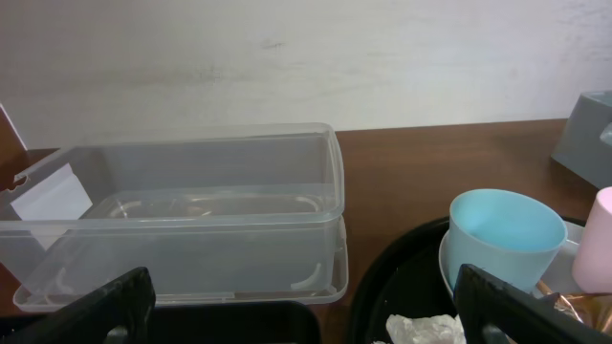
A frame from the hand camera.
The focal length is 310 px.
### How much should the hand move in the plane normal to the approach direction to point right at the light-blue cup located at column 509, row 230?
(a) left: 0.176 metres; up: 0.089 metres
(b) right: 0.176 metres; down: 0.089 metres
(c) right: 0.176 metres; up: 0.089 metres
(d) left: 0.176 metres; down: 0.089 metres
b

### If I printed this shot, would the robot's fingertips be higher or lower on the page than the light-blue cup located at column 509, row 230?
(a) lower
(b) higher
a

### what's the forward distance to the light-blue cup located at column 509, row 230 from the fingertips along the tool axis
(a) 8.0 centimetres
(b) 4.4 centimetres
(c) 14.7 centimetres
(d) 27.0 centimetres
c

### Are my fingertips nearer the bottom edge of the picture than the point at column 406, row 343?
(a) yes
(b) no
b

